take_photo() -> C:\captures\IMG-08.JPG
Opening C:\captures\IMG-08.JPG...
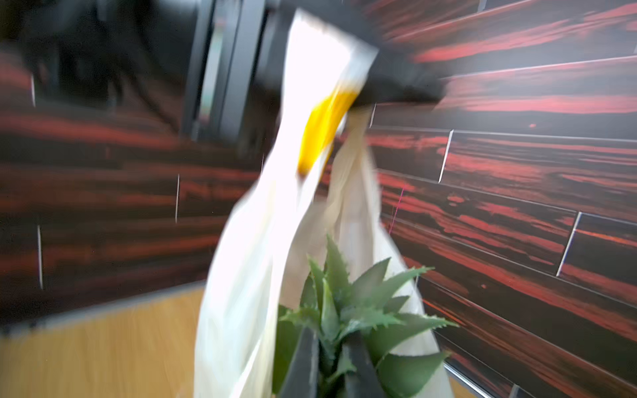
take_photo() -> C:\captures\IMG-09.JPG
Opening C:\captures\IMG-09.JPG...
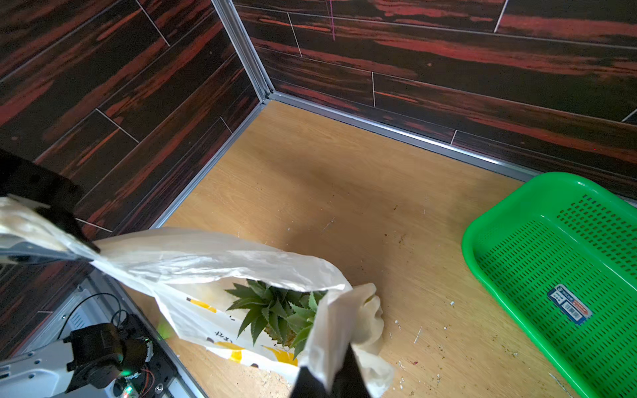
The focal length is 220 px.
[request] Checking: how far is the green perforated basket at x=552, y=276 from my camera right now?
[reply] 407 millimetres
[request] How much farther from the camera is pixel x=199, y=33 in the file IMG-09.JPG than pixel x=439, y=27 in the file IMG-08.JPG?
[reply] 111 millimetres
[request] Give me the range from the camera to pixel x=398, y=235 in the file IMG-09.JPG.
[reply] 505 millimetres
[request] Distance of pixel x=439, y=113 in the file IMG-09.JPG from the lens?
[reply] 539 millimetres
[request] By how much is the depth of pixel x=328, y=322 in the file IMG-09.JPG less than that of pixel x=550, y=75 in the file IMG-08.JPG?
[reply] 314 millimetres
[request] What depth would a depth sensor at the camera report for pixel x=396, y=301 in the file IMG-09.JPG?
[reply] 447 millimetres
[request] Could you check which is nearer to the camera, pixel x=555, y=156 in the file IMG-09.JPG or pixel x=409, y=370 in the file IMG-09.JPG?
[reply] pixel x=409, y=370 in the file IMG-09.JPG
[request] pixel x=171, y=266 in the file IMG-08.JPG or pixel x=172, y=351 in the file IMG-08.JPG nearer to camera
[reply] pixel x=172, y=351 in the file IMG-08.JPG
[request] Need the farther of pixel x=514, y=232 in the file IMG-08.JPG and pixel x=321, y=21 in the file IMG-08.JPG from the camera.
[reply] pixel x=514, y=232 in the file IMG-08.JPG
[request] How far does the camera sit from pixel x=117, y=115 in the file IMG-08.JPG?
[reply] 473 millimetres
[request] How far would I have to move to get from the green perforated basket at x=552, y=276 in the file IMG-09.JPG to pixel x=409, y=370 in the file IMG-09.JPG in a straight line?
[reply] 307 millimetres
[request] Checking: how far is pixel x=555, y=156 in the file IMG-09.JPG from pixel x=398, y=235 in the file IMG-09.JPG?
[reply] 360 millimetres
